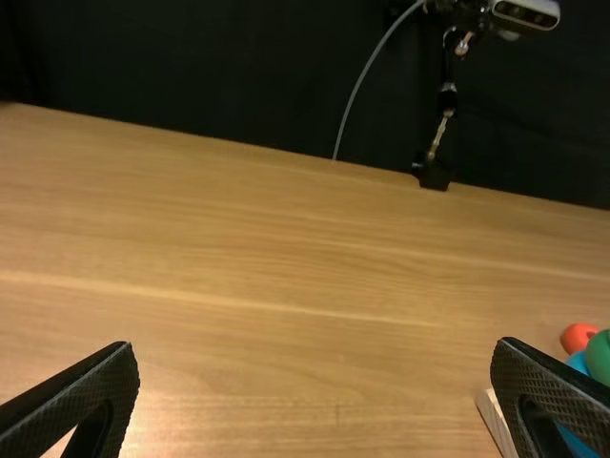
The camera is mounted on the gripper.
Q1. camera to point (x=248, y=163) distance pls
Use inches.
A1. 21.0 inches

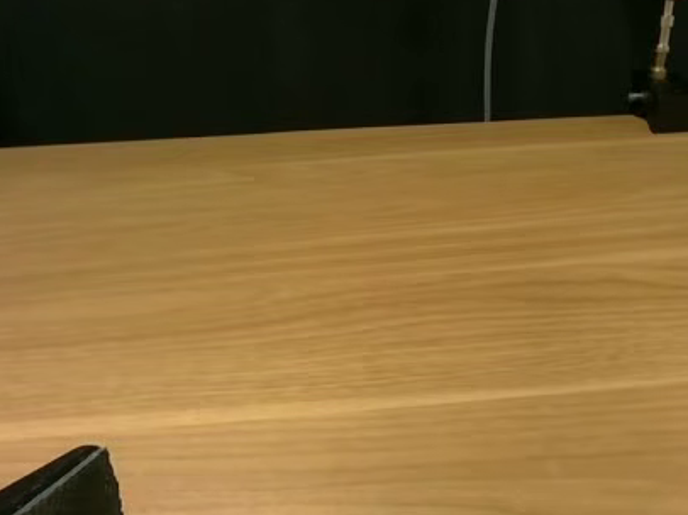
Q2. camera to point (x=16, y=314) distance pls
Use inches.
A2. 15.8 inches

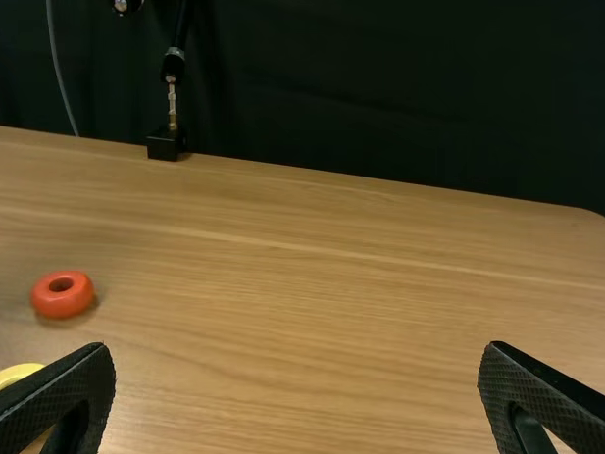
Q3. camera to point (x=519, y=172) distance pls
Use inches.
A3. 27.0 inches

